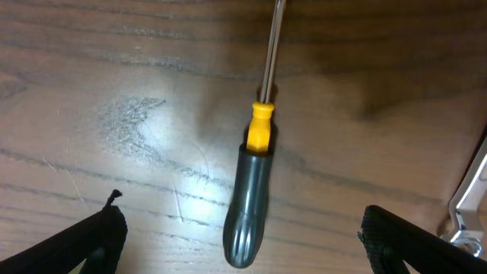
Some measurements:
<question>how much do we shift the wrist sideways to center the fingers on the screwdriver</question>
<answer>right by 0.3 cm</answer>
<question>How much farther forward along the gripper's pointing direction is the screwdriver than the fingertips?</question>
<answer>about 3.3 cm</answer>
